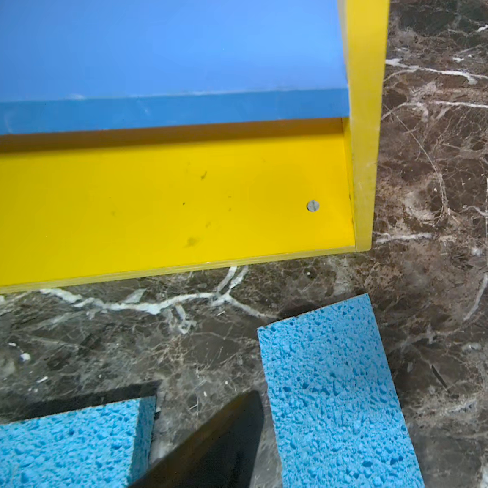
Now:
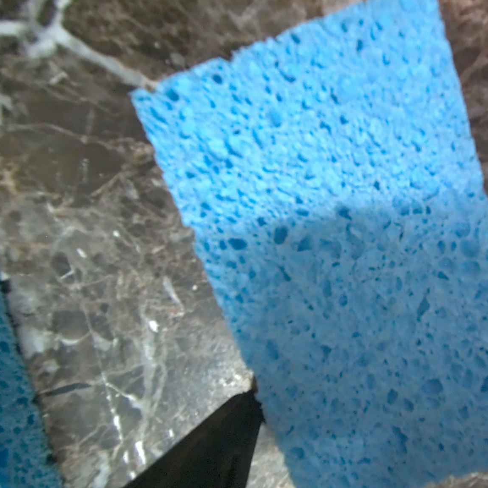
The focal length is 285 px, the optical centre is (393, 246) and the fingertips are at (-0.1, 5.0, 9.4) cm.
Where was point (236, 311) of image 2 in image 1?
[280, 422]
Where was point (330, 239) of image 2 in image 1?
[326, 387]
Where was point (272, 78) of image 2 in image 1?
[311, 323]
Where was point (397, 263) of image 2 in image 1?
[353, 397]
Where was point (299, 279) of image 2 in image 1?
[310, 406]
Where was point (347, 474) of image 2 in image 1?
out of view
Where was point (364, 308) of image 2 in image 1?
[338, 420]
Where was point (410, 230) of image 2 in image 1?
[359, 382]
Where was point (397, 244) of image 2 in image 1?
[353, 388]
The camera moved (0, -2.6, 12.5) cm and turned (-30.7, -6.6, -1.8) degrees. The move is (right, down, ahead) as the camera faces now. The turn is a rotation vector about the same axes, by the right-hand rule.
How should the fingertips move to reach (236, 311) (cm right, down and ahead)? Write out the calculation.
In image 1: (280, 422)
Lens distortion: small
Corrected for the turn = (280, 422) rotated by (30.7, 6.6, 1.8) degrees = (328, 246)
Shift in x = 328 - 236 = 92 px
Pixels from centre = 328 - 393 = -65 px
Depth = (focal length * move right - pixels from centre * move ahead) / shift = (285 * 0 - (-65) * 12.5) / 92 = (0 - (-812.5)) / 92 = 812.5 / 92 = 8.8 cm
Right of the camera = (x - centre x) * depth / focal length = (236 - 393) * 8.8 / 285 = -4.8 cm
Down from the camera = (y - centre y) * depth / focal length = (311 - 246) * 8.8 / 285 = 2.0 cm
From the fingertips = (right, down, depth) - fingertips = (-4.8, 2.0, 8.8) - (-0.1, 5.0, 9.4) = (-4.7, -3.0, -0.6) cm
If I closed now, would that point be between the fingertips? no
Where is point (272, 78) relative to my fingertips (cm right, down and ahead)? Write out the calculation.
In image 1: (311, 323)
Lens distortion: small, but non-square pixels can throw off triangulation
Depth by eye ~ 7.7 cm
Right of the camera ~ -3.3 cm
Down from the camera ~ -4.3 cm
From the fingertips = (right, down, depth) - fingertips = (-3.3, -4.3, 7.7) - (-0.1, 5.0, 9.4) = (-3.2, -9.3, -1.7) cm
If I closed now, would that point be between the fingertips? no
